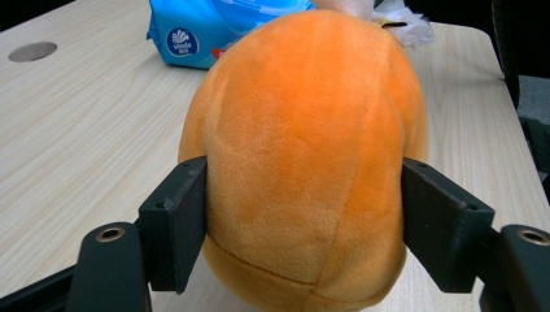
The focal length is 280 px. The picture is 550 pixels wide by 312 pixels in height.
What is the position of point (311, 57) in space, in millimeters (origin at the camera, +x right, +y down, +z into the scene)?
(11, -28, 80)

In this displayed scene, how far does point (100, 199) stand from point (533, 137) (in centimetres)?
155.9

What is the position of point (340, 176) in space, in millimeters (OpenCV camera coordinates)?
(17, 5, 72)

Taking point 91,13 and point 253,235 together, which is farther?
point 91,13

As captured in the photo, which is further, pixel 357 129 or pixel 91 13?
pixel 91 13

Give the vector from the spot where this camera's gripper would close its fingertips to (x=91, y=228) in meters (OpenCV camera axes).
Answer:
(-0.126, 0.038, 0.063)

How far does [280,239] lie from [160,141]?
0.187 m

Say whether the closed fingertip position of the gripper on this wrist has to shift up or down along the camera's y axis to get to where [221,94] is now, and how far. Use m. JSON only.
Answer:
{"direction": "up", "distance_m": 0.027}

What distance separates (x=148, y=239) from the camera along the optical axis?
0.065m

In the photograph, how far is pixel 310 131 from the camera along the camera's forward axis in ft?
0.239

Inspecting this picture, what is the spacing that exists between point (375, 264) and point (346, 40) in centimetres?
6.5

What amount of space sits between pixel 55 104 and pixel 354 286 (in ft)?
1.007

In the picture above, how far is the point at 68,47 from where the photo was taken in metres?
0.339

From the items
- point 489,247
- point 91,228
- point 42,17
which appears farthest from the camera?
point 42,17

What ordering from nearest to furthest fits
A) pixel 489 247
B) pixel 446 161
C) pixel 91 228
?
pixel 489 247
pixel 91 228
pixel 446 161

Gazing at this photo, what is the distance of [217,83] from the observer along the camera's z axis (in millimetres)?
92

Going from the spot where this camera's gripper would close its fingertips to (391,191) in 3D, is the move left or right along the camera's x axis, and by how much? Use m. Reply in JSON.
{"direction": "right", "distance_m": 0.023}

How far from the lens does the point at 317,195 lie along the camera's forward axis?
0.072 metres

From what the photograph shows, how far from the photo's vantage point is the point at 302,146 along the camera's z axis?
7.3cm

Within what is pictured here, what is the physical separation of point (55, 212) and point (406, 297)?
0.729ft

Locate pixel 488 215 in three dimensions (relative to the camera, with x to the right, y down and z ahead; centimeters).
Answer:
(5.0, 1.4, 6.5)

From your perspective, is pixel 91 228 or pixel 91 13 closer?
pixel 91 228

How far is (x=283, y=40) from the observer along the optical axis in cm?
8.5

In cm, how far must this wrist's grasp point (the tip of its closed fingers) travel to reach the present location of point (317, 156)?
4.2

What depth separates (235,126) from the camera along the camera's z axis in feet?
0.265

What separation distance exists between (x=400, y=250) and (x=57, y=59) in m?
0.397

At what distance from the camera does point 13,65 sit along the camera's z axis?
1.018 feet
